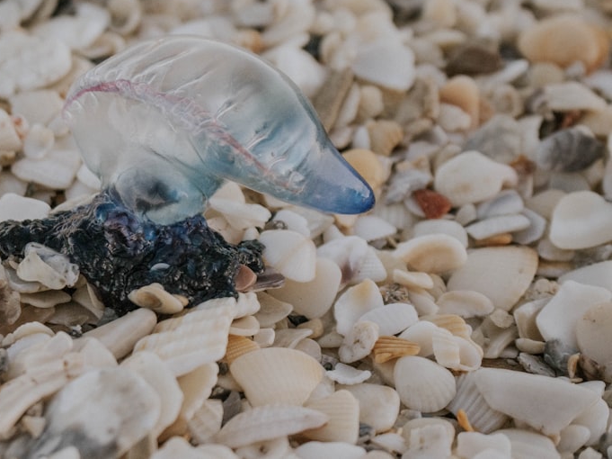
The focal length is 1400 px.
Measure how far the ridged shell at pixel (268, 424) and the portuguese man o' war at pixel (181, 166) are from each other. Answer in centimeters.
Answer: Best guess: 5.6 cm.
Measure how far the point at (22, 360) and the bleached shell at pixel (534, 398) are from each other. Answer in centimeters.
Answer: Best guess: 10.7 cm.
Measure how far the point at (405, 327) and the point at (60, 348) are from each other. Answer in centimeters.
Answer: Best guess: 7.9 cm.
